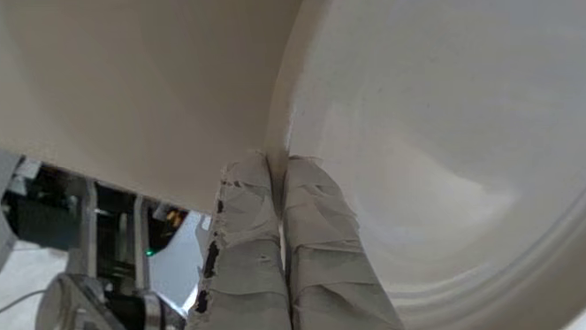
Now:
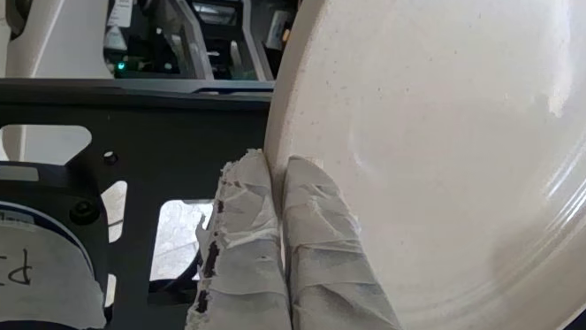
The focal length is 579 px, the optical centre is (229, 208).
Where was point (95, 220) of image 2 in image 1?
out of view
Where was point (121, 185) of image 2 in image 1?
out of view
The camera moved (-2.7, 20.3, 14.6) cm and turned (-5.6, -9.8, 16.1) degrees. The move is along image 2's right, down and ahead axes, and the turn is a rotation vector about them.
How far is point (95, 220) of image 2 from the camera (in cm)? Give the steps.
In image 1: out of view, so can't triangulate
Depth ≈ 22.6 cm
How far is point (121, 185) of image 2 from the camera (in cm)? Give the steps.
In image 1: out of view, so can't triangulate
Depth ≈ 24.5 cm
